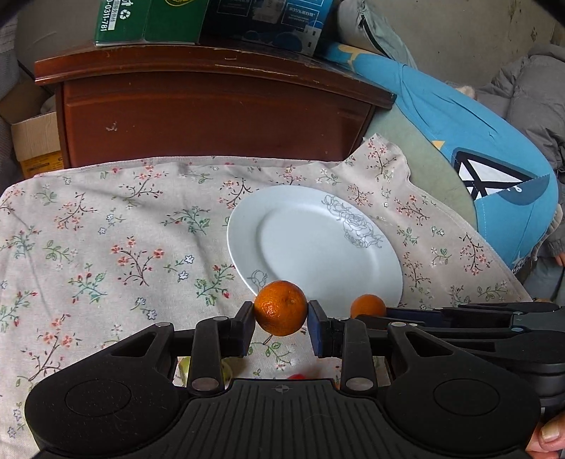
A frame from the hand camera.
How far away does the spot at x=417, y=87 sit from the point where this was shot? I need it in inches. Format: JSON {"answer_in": 12.2}
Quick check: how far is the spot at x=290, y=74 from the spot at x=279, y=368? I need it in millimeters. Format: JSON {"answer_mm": 308}
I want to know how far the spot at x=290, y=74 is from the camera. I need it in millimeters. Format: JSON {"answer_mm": 266}
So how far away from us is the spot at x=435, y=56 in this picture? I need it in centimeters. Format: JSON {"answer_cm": 69.3}
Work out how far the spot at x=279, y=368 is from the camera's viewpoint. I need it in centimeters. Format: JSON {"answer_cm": 19.1}
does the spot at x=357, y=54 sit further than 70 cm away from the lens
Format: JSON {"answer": false}
